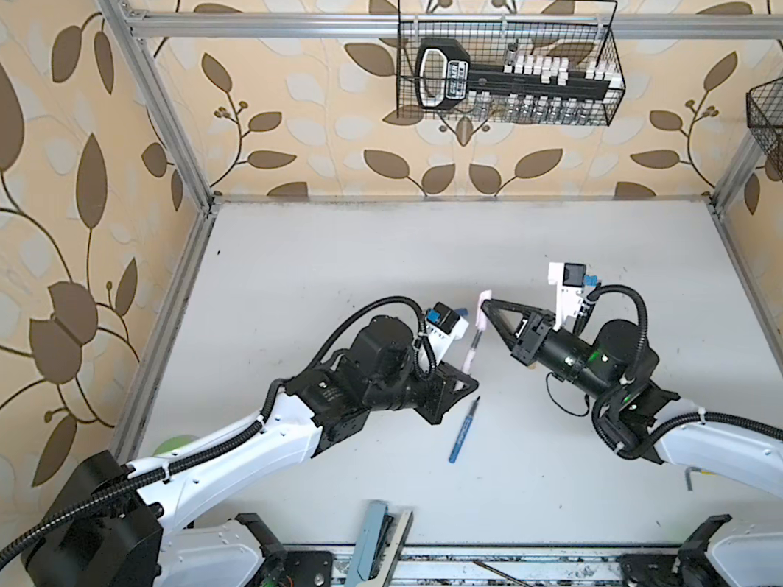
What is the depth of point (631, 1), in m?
0.914
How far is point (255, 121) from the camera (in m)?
1.102
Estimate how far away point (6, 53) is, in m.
0.699
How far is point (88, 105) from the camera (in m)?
0.865
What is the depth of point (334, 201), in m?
1.232
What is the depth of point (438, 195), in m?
1.251
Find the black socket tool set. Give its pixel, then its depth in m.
(445, 75), 0.848 m
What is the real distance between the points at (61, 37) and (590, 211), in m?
1.021
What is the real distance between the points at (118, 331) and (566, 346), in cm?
77.2
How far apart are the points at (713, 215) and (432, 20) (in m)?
0.767
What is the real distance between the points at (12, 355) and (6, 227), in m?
0.169
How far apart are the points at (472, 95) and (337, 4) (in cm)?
28.4
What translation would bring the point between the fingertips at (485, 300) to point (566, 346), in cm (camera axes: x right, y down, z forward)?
9.8, 5.3, -6.5
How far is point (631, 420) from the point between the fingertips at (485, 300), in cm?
24.1
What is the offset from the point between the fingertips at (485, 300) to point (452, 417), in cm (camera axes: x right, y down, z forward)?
-3.9, 20.8, 14.3
